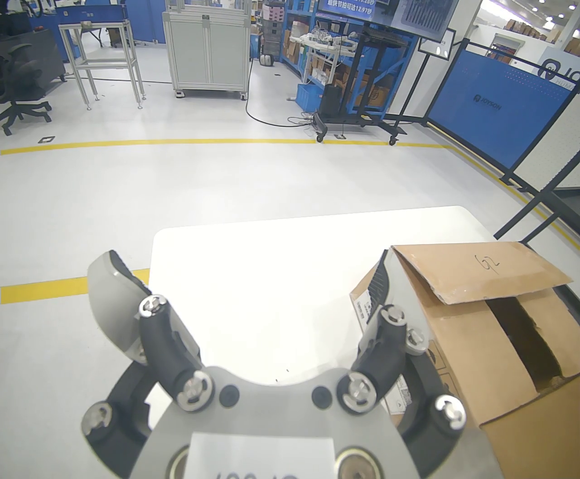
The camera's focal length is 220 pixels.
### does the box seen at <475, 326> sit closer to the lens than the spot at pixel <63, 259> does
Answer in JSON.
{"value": true}

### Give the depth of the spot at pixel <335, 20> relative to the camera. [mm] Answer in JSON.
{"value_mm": 2534}

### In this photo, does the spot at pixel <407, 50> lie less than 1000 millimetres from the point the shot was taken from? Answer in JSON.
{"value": false}

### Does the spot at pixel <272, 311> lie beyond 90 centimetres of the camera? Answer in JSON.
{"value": false}

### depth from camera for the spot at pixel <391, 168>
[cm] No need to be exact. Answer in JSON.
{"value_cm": 218}

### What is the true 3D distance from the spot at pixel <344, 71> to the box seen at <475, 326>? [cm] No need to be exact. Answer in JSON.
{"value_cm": 327}

